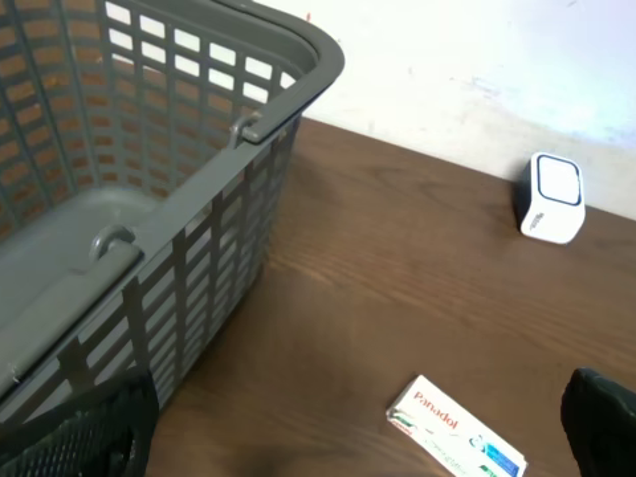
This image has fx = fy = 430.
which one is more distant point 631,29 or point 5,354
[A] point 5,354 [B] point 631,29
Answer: [B] point 631,29
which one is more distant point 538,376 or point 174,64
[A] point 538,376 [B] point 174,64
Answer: [A] point 538,376
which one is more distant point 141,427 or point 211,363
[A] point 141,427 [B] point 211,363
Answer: [B] point 211,363
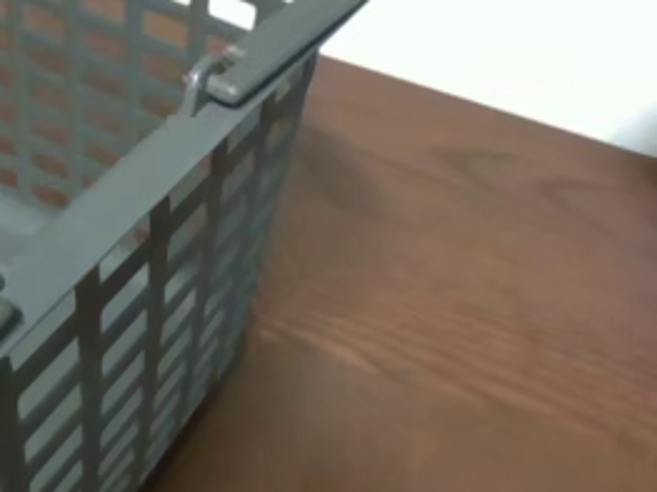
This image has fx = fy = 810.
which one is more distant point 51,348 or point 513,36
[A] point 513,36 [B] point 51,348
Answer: [A] point 513,36
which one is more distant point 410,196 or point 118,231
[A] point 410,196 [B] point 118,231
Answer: [A] point 410,196
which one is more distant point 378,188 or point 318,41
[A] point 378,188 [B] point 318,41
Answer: [A] point 378,188
